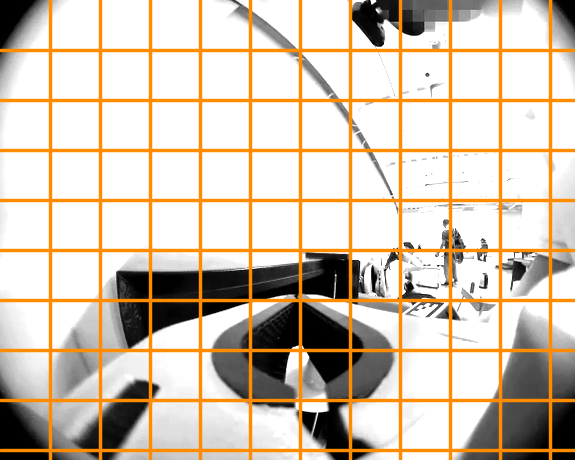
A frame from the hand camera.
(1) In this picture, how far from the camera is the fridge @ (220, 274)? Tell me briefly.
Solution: Approximately 14.8 cm.
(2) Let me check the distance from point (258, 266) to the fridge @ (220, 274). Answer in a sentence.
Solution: That's roughly 5.4 cm.
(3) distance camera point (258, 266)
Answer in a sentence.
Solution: It's about 19.1 cm away.
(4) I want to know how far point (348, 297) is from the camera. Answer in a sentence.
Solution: It's roughly 30.9 cm from the lens.
